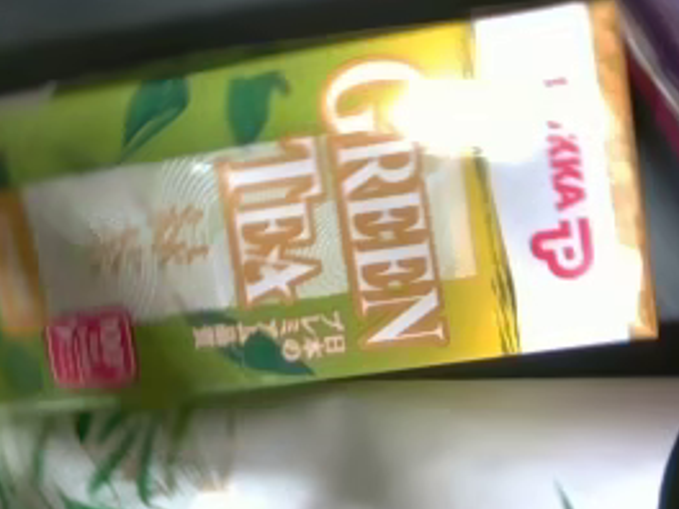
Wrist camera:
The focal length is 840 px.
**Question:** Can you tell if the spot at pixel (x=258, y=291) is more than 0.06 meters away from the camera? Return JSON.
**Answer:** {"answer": true}

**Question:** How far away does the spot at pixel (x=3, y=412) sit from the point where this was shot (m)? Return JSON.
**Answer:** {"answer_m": 0.14}

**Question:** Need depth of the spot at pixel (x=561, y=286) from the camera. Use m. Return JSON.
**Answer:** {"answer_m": 0.14}

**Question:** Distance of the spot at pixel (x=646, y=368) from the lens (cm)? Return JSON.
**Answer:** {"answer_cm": 17}

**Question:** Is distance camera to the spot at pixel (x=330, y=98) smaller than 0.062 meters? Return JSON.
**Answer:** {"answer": false}

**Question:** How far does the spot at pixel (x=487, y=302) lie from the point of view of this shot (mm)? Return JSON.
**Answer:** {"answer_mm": 137}

